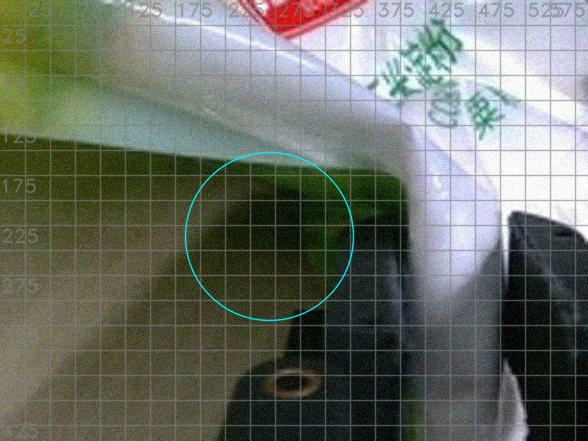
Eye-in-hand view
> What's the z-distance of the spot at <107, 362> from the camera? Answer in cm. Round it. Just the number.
13
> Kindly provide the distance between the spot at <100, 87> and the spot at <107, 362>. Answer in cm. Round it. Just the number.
6
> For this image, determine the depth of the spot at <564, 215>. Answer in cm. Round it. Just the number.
10
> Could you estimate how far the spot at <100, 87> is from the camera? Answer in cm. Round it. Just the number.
9
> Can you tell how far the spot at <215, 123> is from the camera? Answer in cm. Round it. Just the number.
9
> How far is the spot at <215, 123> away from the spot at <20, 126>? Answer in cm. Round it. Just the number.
2
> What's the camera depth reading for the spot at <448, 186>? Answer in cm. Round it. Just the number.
9
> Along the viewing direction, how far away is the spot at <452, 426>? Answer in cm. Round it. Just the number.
9
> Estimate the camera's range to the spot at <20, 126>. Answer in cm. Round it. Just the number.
9
